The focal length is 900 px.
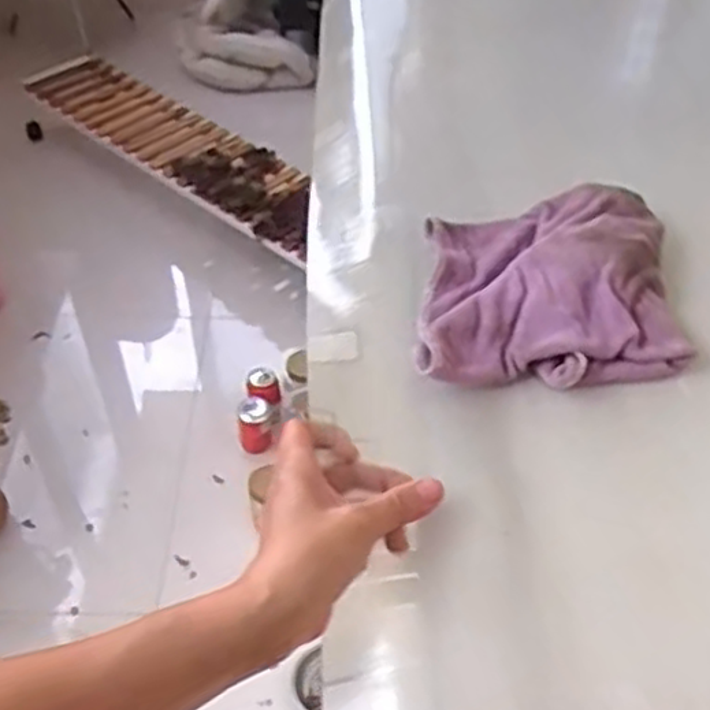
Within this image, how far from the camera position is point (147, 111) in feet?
7.710

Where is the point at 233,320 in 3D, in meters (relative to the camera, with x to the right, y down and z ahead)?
(-0.282, -0.072, 2.147)

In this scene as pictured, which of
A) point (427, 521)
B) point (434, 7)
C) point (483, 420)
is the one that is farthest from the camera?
point (434, 7)

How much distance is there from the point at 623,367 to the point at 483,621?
8.12 inches

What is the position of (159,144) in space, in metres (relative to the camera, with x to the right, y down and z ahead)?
(-0.473, -0.499, 2.313)

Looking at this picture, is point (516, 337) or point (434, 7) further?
point (434, 7)

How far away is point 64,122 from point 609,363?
212.2 centimetres

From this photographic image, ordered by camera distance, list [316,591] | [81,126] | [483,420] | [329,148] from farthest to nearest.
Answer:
[81,126] → [329,148] → [483,420] → [316,591]

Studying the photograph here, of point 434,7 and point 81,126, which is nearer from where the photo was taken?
point 434,7

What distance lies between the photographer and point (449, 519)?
49.3cm

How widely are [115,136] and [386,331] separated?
1.891m

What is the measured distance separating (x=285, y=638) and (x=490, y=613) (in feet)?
0.367

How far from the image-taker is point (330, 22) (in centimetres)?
101.9

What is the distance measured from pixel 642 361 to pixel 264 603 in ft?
0.988

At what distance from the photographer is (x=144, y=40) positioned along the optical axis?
9.093ft

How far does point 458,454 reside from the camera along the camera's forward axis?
1.727 feet

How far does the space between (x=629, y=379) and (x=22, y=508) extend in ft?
4.597

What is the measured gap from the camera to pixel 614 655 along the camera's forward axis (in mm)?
451

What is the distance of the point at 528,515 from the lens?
0.511 metres

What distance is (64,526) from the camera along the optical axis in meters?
1.650

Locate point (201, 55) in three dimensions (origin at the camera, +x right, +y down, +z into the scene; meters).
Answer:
(-0.421, -0.812, 2.671)

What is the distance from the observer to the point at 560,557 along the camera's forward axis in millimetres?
492
